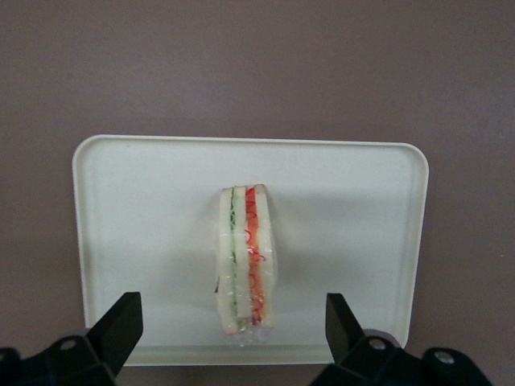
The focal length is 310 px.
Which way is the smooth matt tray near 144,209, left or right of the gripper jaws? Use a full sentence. To reach the smooth matt tray near 144,209, the hand has to go left.
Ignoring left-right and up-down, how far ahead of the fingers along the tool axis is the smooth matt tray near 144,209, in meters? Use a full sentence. For the fingertips to be even with the smooth matt tray near 144,209, the arm must advance 0.182m.
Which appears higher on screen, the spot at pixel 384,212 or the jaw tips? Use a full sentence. In the frame, the spot at pixel 384,212 appears higher than the jaw tips.
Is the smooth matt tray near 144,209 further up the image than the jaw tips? Yes.
